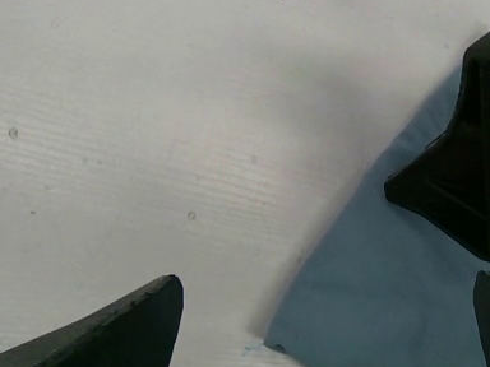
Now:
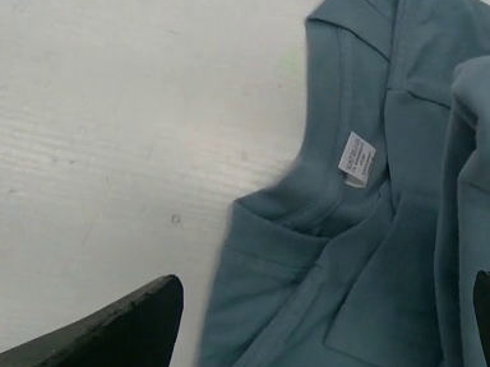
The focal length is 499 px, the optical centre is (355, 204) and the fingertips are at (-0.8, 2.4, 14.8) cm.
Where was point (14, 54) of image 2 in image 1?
[51, 64]
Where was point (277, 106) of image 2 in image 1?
[285, 116]
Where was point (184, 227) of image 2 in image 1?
[199, 223]
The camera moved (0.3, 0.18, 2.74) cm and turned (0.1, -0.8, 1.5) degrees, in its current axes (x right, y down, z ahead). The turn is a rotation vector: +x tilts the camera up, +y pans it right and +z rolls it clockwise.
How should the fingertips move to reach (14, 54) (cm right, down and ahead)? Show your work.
Match in image 1: (51, 64)
Lens distortion: small
Without the rotation = (51, 64) rotated by (-0.1, 0.8, -1.5) degrees = (57, 74)
Shift in x = 57 − 14 = 43 px
Pixels from centre = 57 − 355 = -298 px
Depth = (focal length × move right − pixels from centre × move ahead) / shift = (499 × 0.3 − (-298) × 2.74) / 43 = (149.7 − (-816.52)) / 43 = 966.22 / 43 = 22.5 cm
Right of the camera ≈ -15.6 cm
Down from the camera ≈ -6.9 cm
Offset = (right, down, depth) − fingertips = (-15.6, -6.9, 22.5) − (-0.8, 2.4, 14.8) = (-14.8, -9.3, 7.7) cm
Between the fingers? no
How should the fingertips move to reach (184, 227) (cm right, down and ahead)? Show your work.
Match in image 1: (199, 223)
Lens distortion: small
Without the rotation = (199, 223) rotated by (-0.1, 0.8, -1.5) degrees = (207, 228)
Shift in x = 207 − 184 = 23 px
Pixels from centre = 207 − 355 = -148 px
Depth = (focal length × move right − pixels from centre × move ahead) / shift = (499 × 0.3 − (-148) × 2.74) / 23 = (149.7 − (-405.52)) / 23 = 555.22 / 23 = 24.1 cm
Right of the camera = (x − centre x) × depth / focal length = (184 − 355) × 24.1 / 499 = -8.3 cm
Down from the camera = (y − centre y) × depth / focal length = (227 − 204) × 24.1 / 499 = 1.1 cm
Offset = (right, down, depth) − fingertips = (-8.3, 1.1, 24.1) − (-0.8, 2.4, 14.8) = (-7.5, -1.3, 9.3) cm
Between the fingers? no
